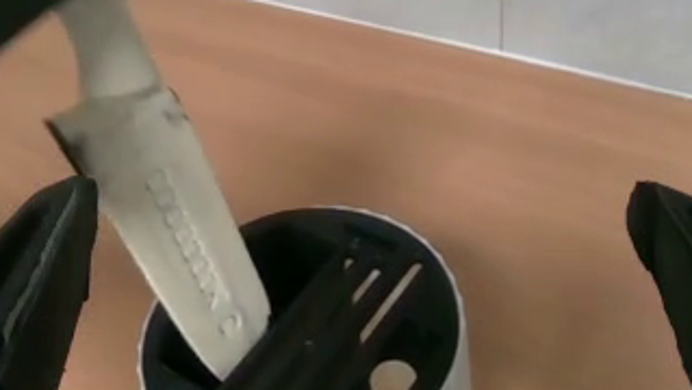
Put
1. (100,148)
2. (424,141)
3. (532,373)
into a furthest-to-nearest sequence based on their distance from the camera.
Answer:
(424,141), (532,373), (100,148)

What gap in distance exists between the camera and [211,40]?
900 mm

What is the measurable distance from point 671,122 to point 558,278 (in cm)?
20.0

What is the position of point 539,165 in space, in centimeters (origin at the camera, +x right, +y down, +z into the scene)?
(17.4, -2.6, 65.4)

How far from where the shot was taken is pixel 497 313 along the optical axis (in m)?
0.538

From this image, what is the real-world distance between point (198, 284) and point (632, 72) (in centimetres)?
51.7

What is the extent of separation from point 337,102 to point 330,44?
0.103 metres

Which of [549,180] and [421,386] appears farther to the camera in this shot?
[549,180]

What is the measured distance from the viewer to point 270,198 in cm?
67.1

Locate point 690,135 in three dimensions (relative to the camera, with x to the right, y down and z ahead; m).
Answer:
(0.298, -0.051, 0.629)

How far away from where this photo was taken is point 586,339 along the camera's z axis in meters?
0.509

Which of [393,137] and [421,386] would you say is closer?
[421,386]

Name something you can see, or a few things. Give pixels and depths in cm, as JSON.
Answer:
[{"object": "knife", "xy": [152, 191], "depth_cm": 28.3}]

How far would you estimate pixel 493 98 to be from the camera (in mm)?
730

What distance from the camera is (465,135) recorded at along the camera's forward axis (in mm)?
702

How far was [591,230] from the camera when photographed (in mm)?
586

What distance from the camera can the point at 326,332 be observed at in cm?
31.5

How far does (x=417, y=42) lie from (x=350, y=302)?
54.4 cm
